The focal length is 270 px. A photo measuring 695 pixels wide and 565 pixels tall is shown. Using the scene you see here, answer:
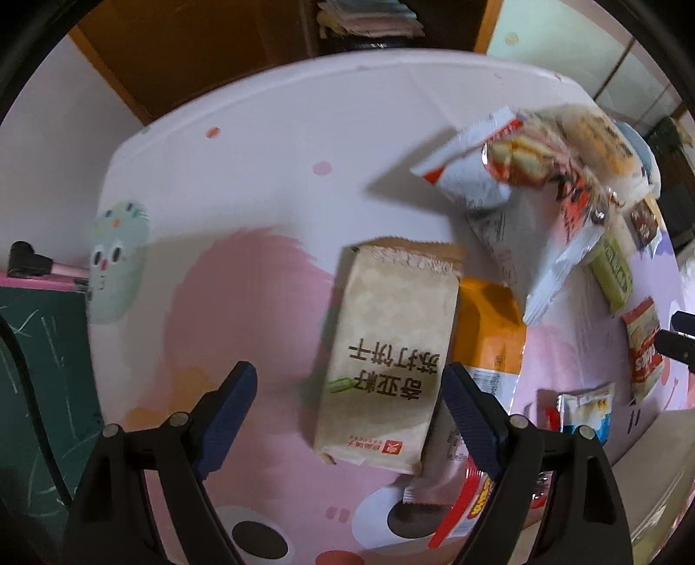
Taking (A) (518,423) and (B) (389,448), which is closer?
(A) (518,423)

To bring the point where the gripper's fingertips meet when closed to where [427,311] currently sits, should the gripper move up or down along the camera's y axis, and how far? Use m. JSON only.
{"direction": "up", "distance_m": 0.026}

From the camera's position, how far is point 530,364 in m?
0.131

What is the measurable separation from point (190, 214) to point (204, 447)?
6.31 inches

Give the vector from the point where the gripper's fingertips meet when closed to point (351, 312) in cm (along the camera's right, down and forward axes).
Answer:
(0.3, -2.6, 0.1)

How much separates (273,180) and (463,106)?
16.9 centimetres

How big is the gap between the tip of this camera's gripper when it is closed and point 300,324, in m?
0.033

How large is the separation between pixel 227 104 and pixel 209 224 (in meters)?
0.131

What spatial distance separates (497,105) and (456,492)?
0.967 feet

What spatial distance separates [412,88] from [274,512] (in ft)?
1.099

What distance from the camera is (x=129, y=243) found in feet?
0.536

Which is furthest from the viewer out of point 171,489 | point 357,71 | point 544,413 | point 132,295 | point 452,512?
point 357,71

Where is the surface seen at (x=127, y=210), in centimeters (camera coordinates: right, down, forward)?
(-19.5, -7.5, 17.0)

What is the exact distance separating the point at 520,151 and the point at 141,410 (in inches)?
10.99

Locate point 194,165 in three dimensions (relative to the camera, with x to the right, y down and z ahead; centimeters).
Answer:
(-12.1, -10.3, 17.1)

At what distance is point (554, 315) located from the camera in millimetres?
135

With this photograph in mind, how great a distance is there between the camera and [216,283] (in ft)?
0.497

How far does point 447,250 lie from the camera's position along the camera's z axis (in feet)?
0.465

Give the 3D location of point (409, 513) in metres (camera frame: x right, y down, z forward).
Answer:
(0.039, 0.133, 0.119)

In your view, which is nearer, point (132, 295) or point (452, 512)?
point (452, 512)

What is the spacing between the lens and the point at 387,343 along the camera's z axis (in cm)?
12.6

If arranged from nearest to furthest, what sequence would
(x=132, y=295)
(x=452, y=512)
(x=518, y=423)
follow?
(x=518, y=423), (x=452, y=512), (x=132, y=295)

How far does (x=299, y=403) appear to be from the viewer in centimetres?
13.6

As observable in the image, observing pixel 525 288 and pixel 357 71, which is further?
pixel 357 71

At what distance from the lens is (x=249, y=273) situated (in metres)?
0.151

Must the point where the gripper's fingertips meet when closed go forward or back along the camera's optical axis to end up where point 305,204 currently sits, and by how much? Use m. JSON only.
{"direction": "forward", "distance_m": 0.027}

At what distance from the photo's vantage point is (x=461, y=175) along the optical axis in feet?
0.353
